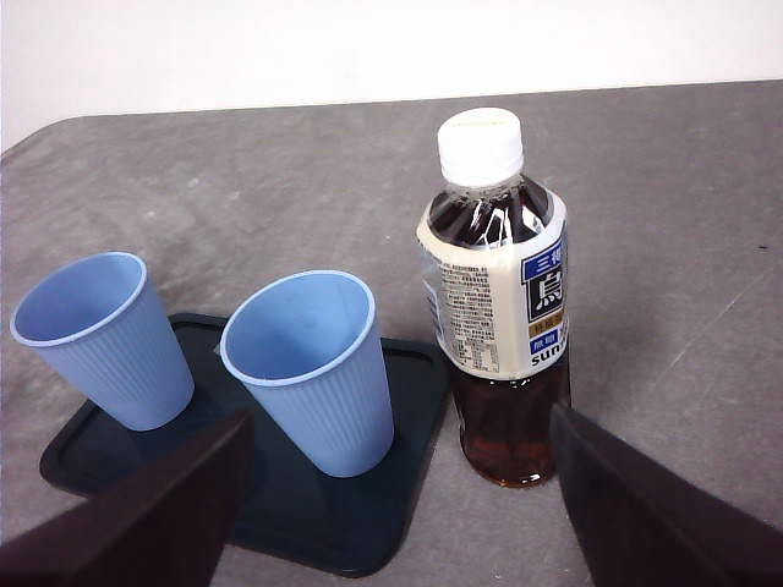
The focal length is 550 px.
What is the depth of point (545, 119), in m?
0.61
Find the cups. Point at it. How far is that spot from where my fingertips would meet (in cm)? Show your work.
Where the fingertips would meet: at (405, 424), depth ≈ 12.3 cm
Cups: at (104, 336), depth ≈ 31.7 cm
Ahead = object depth - fingertip depth = 31.7 - 12.3 = 19.4 cm
Right of the fingertips ≈ -17.1 cm
Down from the fingertips ≈ -0.4 cm
Distance = sqrt(ahead^2 + right^2 + down^2) = sqrt(19.4^2 + (-17.1)^2 + (-0.4)^2) = 25.9 cm
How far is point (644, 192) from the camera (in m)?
0.48
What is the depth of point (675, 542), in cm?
7.5
